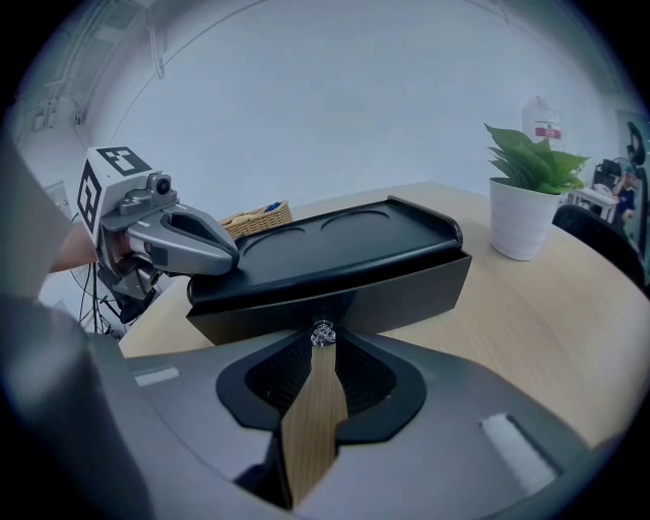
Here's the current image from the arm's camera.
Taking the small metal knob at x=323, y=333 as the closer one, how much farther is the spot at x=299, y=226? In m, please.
0.100
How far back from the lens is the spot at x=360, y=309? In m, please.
0.118
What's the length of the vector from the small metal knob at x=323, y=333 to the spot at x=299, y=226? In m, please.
0.147
